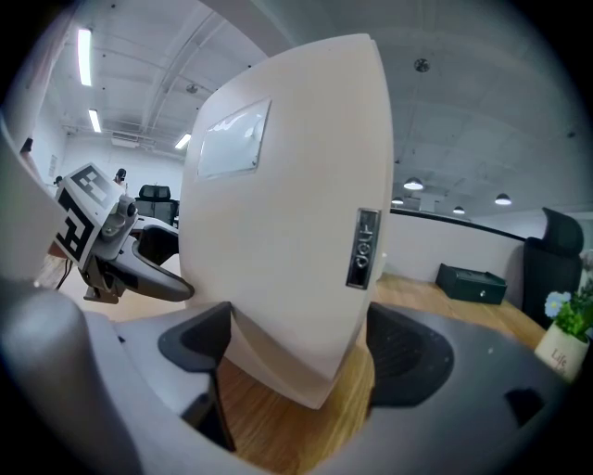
From where this photo was taken, how far away is the surface at 397,139? Tell me briefly.
=> In camera coordinates, the surface at 397,139 has a depth of 2.687 m.
Say the depth of the surface at 394,289. Tell me briefly.
=> In this image, the depth of the surface at 394,289 is roughly 0.345 m.
Along the viewing direction, how far away is the surface at 281,153? Tell me briefly.
=> The surface at 281,153 is at a depth of 0.063 m.
